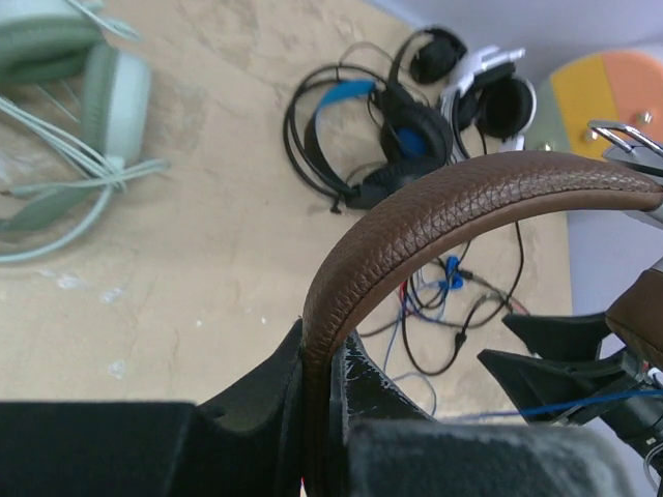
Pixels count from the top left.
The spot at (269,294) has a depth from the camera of 51.1 cm.
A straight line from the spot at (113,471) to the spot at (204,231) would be 46.9 cm long.
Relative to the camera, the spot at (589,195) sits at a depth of 9.6 cm.
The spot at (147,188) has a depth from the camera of 45.9 cm.
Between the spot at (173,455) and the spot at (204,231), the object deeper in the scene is the spot at (204,231).
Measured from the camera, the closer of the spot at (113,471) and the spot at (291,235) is the spot at (113,471).
